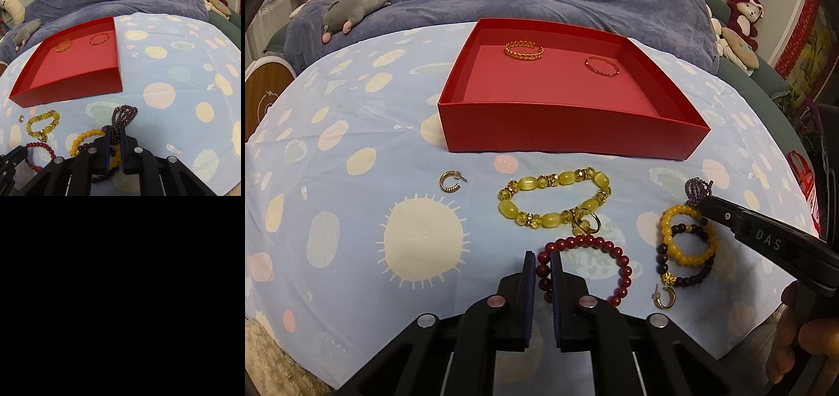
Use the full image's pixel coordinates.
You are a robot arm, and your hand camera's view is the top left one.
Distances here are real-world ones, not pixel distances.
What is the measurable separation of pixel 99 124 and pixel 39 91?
11.1cm

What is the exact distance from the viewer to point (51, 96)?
0.159 meters

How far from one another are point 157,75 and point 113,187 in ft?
0.572

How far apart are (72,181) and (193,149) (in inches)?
5.43

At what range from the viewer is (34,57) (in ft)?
0.746

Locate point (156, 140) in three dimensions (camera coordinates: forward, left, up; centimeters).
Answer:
(12.3, -4.5, -5.1)

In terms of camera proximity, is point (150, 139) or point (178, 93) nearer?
point (150, 139)

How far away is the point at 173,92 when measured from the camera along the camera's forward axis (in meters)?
0.153

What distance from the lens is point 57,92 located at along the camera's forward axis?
151 millimetres

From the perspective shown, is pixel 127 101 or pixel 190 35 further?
pixel 190 35

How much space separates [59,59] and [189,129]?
32.1cm

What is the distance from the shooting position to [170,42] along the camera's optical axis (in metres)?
0.223

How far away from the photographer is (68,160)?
0.063 m

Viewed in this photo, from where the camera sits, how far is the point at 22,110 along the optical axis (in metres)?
0.181

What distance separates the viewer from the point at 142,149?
0.077 metres

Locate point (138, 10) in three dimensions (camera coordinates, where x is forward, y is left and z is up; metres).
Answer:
(0.642, -0.145, 0.671)

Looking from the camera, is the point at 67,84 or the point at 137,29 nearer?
the point at 67,84
